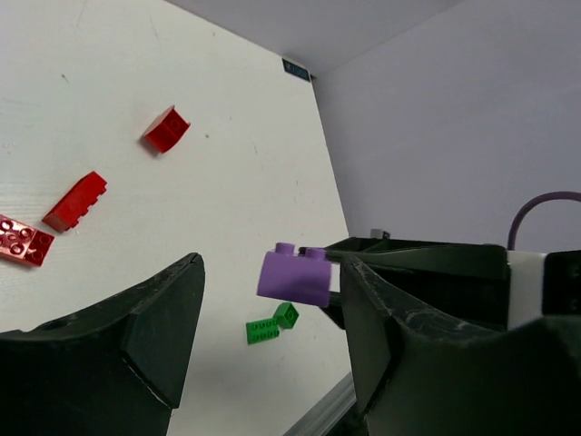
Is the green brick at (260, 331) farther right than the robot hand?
no
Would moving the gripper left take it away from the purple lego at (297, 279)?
yes
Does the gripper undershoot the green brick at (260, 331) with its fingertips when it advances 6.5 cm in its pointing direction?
yes
